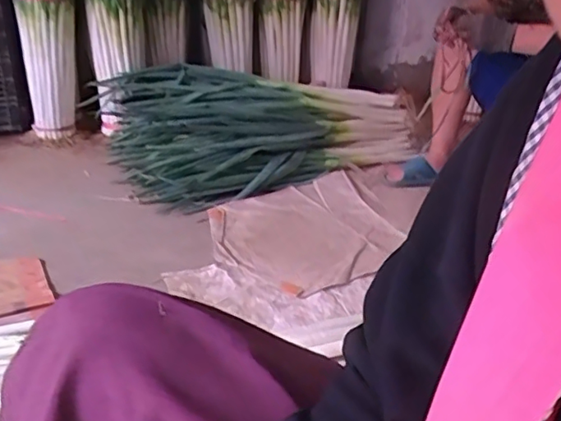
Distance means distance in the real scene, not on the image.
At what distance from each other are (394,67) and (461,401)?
237.4cm

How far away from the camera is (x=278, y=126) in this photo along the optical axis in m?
1.701

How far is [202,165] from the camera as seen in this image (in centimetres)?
152.8

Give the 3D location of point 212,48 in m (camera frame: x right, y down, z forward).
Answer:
(-0.258, -0.612, 2.165)

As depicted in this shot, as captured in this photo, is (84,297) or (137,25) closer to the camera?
(84,297)

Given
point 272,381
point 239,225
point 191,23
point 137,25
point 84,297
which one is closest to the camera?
point 272,381

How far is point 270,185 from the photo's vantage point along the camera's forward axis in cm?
165.0

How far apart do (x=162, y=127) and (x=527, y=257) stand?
1429mm

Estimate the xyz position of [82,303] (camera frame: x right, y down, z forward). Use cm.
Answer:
(-15.5, 7.2, 44.8)

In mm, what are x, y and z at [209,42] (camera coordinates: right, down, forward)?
(-268, -631, 2144)

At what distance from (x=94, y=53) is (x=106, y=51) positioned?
4.6 centimetres

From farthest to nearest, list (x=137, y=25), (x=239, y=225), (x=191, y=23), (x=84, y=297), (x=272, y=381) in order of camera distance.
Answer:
(x=191, y=23) > (x=137, y=25) > (x=239, y=225) > (x=84, y=297) > (x=272, y=381)

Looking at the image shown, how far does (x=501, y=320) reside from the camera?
24.3cm

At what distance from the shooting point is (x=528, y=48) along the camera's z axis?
1.367 metres

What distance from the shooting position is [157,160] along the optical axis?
1514 millimetres

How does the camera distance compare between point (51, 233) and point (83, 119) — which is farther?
point (83, 119)

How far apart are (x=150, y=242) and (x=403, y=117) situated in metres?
1.072

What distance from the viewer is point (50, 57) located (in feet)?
4.677

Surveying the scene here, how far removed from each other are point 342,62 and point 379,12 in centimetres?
50.8

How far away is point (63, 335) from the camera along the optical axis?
0.438 m

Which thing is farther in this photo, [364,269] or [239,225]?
[239,225]

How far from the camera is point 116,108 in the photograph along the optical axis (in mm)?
1686

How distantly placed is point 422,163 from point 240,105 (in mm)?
584
